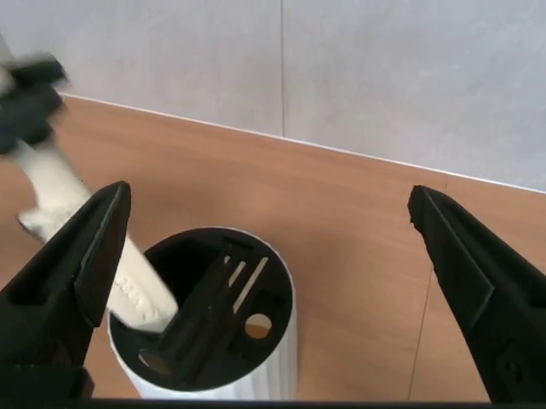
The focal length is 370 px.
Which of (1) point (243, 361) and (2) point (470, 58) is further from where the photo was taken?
(2) point (470, 58)

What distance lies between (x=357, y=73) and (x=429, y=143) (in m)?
0.176

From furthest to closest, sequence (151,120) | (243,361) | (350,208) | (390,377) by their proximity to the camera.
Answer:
(151,120), (350,208), (390,377), (243,361)

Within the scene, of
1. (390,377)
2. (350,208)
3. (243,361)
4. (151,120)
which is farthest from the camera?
(151,120)

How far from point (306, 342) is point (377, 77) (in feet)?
1.413

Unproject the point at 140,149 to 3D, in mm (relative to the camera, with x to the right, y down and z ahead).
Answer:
(-297, -123, 809)

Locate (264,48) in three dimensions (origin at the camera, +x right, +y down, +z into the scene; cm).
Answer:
(-1.7, -28.0, 66.4)

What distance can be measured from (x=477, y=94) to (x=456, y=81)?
3.7 cm

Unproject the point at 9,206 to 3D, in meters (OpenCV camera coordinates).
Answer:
(-0.518, 0.004, 0.690)

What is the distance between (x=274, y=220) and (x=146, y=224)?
222 millimetres

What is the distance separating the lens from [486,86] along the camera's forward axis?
0.570m

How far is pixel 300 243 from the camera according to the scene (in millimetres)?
579

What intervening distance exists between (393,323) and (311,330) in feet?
0.335

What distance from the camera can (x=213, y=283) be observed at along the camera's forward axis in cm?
29.8

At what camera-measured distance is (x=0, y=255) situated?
59.5 cm

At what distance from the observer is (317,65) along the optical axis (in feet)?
2.124

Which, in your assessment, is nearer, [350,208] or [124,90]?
[350,208]

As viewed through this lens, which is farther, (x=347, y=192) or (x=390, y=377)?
(x=347, y=192)

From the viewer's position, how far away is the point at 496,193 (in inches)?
25.32

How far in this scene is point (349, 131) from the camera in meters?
0.711

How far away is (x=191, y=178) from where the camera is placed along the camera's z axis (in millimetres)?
717

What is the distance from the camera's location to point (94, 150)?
0.819 m

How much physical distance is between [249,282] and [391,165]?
1.582ft
